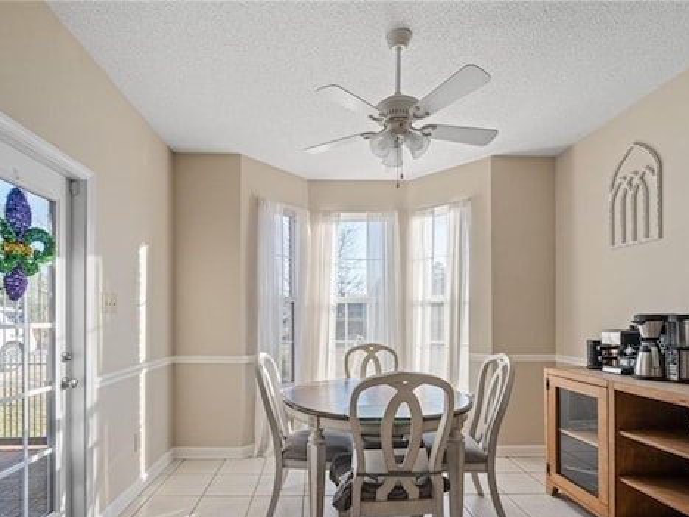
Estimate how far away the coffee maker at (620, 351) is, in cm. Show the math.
Edge pixels: (620, 329), (620, 374)
Real size ≈ 27.6 cm
Apparent size = 374 - 329 = 45 px
Focal length ≈ 440 px
Depth = focal length × real size / apparent size = 440 × 27.6 / 45 = 269.9 cm
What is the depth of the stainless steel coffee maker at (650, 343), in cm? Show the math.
Edge pixels: (648, 314), (648, 379)
Real size ≈ 35.9 cm
Apparent size = 379 - 314 = 65 px
Depth = focal length × real size / apparent size = 440 × 35.9 / 65 = 243.0 cm
